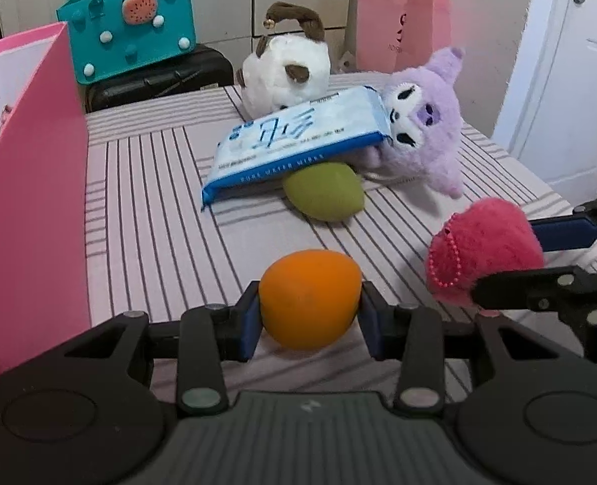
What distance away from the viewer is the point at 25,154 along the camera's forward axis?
11.9cm

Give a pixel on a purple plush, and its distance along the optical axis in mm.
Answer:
(426, 124), 224 mm

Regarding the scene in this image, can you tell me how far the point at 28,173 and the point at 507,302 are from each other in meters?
0.211

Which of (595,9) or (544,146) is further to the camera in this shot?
(544,146)

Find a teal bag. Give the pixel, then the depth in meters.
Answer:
(129, 31), 0.644 meters

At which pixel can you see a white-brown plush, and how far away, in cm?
(288, 70), 26.0 cm

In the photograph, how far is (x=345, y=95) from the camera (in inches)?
9.39

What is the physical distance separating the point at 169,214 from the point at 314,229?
95 millimetres

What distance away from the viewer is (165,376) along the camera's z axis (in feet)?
0.517

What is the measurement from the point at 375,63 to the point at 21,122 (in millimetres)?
981

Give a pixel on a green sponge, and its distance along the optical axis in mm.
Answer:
(325, 192), 223 mm

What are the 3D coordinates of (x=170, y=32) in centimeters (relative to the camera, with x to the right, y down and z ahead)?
(-29.2, -46.1, 69.8)

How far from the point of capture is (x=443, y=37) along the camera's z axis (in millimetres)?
724

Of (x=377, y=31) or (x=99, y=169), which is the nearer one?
(x=99, y=169)

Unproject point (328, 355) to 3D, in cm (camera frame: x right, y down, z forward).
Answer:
(1.4, 5.4, 17.2)

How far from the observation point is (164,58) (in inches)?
28.92

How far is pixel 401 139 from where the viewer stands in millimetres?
231

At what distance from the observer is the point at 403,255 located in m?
0.219

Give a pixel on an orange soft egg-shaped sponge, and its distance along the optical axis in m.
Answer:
[310,297], 0.132 m

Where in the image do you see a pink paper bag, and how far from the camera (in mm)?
[400,25], 805 mm

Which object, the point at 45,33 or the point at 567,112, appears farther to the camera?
the point at 567,112

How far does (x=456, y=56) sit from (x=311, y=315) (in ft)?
0.683

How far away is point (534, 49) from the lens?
60.7 cm
